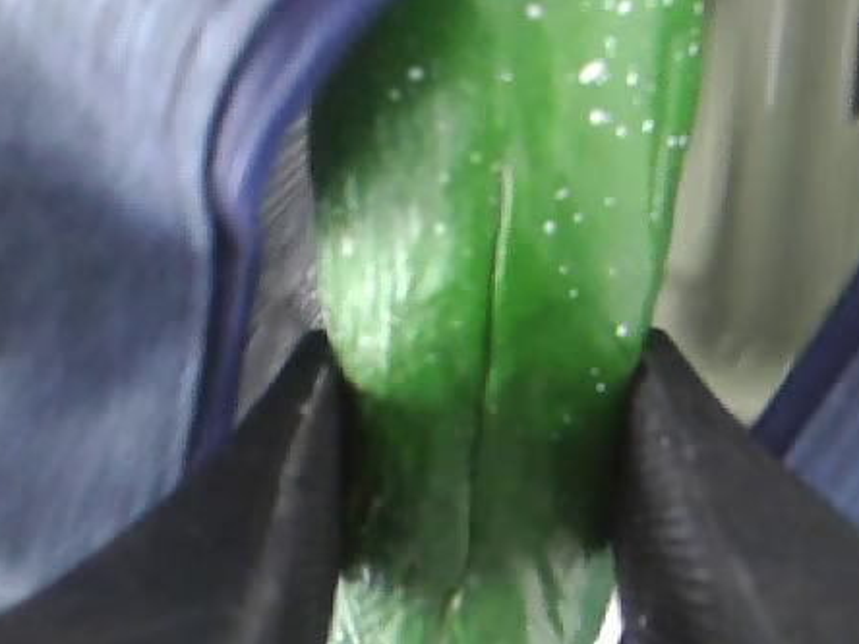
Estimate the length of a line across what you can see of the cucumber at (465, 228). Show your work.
True span ≈ 3.7 cm
Opposite edges: (318, 228), (670, 228)
Span in pixels = 670 − 318 = 352 px
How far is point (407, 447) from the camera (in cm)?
9.8
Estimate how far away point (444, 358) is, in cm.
9.4
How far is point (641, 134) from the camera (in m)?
0.092
